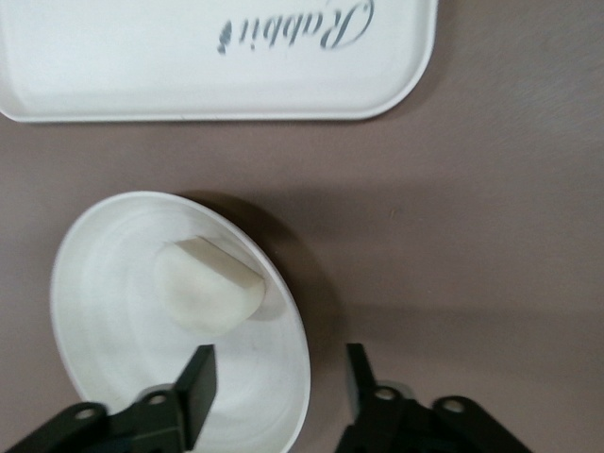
Tell me the distance from the viewpoint to the spot at [225, 149]. In inches, please.
=> 8.6 in.
Which is closest to the camera between the bun seen at [206, 288] and the plate seen at [105, 312]?
=> The bun.
Along the viewing direction, how far away is the spot at [238, 439], in inches?
=> 9.5 in.
From this vantage point, how far off is the spot at [257, 175], in inches?
=> 8.4 in.
Does the spot at [25, 293] lie beyond 9 in of the camera? (Y/N)
=> Y.
The plate seen at [105, 312] is how far from the spot at [238, 439], in inches?
=> 5.0 in.
how far away is the spot at [20, 208] from the camera in this shot
In inches, please.
=> 11.4 in.
Depth of the spot at [169, 133] from the viewer, in inches?
=> 8.9 in.
